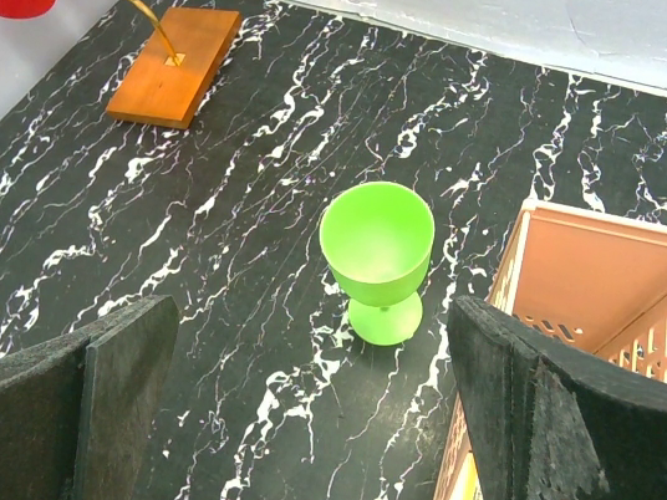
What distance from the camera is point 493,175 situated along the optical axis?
1.810 feet

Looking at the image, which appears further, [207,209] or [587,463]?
[207,209]

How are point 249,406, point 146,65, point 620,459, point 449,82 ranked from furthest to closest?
point 146,65
point 449,82
point 249,406
point 620,459

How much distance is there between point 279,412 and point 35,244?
376 mm

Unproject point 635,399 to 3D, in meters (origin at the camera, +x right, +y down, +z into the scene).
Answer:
(0.042, 0.021, 0.067)

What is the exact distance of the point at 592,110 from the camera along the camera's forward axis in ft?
1.886

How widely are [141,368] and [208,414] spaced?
376 millimetres

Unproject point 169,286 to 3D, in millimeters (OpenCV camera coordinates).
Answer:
(-181, 41, 542)

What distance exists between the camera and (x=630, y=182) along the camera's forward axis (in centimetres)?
52.5

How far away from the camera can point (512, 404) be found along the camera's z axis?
102 millimetres

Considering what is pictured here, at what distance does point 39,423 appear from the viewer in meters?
0.080

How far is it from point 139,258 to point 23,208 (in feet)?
0.644

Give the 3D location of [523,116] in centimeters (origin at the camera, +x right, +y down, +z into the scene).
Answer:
(22.8, -16.1, 58.5)

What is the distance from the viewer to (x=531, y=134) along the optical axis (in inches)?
22.46

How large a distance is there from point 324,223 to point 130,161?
391 millimetres

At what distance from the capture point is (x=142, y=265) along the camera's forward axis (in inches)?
22.06

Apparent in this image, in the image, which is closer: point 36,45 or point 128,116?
point 128,116

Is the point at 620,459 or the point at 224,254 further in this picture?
the point at 224,254

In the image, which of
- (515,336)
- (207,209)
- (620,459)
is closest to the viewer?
(620,459)

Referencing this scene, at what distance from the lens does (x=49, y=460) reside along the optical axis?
83 mm

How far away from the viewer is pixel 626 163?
53.6 cm

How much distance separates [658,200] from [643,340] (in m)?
0.319

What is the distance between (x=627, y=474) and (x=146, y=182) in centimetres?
62.8
